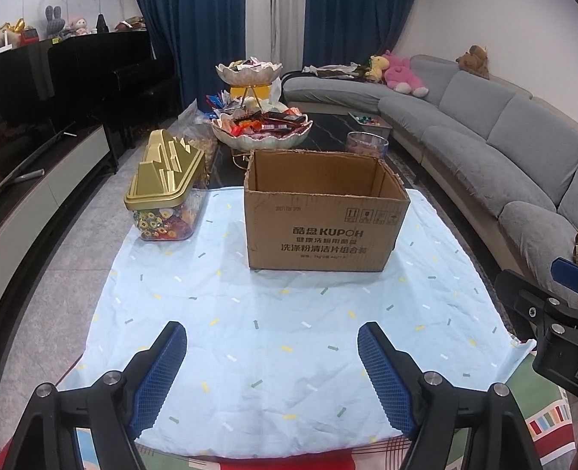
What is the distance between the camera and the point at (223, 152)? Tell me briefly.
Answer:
I'd estimate 79 centimeters.
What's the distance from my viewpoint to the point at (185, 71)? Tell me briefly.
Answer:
That's 215 centimeters.
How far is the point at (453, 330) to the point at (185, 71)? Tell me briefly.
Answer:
Roughly 287 centimeters.
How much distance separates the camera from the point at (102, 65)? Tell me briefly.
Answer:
133 centimeters, roughly.
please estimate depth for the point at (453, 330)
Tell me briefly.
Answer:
The depth is 35 centimeters.
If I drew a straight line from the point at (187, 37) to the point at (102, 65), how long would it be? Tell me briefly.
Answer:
roughly 97 centimeters
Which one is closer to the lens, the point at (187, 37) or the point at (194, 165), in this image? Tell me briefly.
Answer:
I'd say the point at (194, 165).
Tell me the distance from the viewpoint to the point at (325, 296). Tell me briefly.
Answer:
Maybe 40 centimeters.
